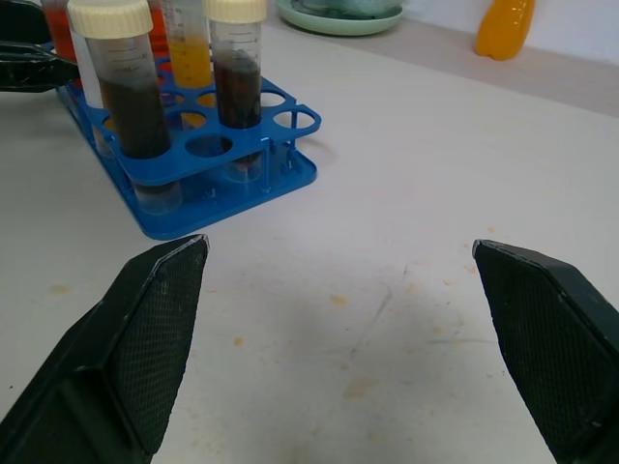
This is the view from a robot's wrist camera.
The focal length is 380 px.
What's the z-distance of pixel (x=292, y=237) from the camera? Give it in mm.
240 mm.
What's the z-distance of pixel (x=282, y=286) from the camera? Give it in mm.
211 mm.
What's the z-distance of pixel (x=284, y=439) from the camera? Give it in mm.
155 mm.
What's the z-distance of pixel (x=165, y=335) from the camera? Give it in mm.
74 mm.
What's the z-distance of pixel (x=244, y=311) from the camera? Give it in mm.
198 mm.
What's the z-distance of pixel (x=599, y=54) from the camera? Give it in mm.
532 mm.
